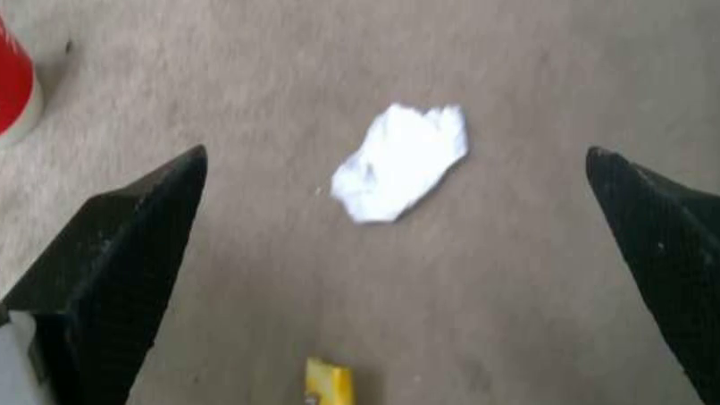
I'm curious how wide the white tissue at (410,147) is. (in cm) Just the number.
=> 7.2
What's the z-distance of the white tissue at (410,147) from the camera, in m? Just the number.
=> 0.373
